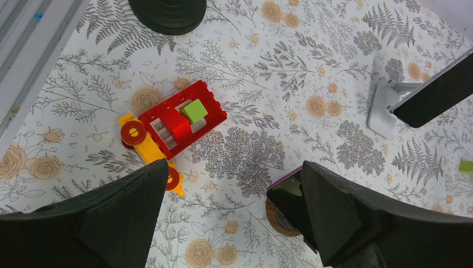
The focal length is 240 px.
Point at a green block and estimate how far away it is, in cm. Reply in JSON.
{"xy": [194, 111], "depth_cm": 32.0}
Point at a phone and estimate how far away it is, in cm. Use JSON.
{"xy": [284, 192], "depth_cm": 29.9}
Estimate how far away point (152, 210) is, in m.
0.124
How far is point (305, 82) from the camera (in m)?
0.424
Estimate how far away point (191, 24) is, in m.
0.352
